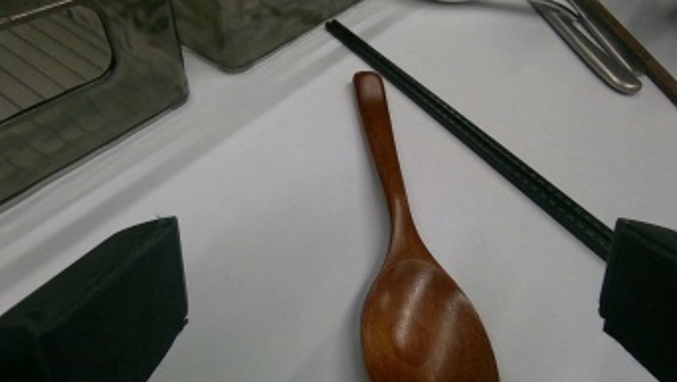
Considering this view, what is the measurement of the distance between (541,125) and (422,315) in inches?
5.56

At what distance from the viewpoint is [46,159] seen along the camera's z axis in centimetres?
17.1

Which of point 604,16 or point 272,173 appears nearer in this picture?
point 272,173

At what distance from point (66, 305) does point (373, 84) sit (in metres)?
0.187

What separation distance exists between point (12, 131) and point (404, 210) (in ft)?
0.473

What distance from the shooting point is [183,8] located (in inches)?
8.67

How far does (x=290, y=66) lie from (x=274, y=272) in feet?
0.418

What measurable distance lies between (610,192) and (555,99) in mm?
68

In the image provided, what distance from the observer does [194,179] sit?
184 millimetres

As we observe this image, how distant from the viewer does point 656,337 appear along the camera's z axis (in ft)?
0.233

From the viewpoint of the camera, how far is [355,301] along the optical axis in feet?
0.507

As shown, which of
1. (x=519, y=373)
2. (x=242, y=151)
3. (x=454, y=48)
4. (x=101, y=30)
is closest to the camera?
(x=519, y=373)

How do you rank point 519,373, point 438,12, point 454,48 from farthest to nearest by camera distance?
point 438,12, point 454,48, point 519,373

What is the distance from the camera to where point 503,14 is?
0.300 m

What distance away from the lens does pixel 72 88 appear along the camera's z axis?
165 millimetres

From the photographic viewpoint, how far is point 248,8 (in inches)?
8.40

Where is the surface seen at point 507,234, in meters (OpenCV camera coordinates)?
(0.072, 0.019, 0.179)

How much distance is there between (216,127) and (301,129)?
0.040 m

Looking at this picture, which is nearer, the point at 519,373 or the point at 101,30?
the point at 519,373

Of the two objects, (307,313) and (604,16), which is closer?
(307,313)

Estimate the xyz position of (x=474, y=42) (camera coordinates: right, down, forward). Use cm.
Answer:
(8.7, -9.5, 27.3)

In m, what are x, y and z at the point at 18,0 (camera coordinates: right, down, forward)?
(-0.098, -0.058, 0.136)

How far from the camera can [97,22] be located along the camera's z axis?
16.1cm
